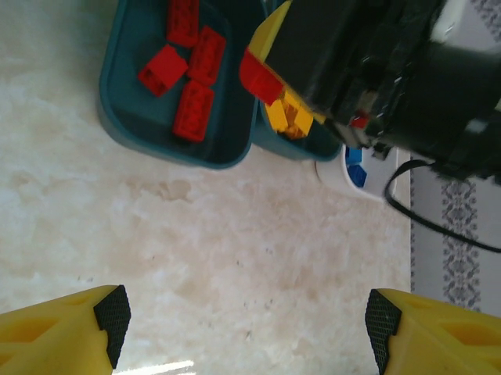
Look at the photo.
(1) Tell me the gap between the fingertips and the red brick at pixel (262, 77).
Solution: 0.164 metres
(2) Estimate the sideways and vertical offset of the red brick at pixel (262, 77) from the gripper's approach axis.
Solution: right: 0.010 metres, up: 0.049 metres
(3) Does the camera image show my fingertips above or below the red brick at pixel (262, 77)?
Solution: below
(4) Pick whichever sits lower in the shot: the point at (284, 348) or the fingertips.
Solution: the point at (284, 348)
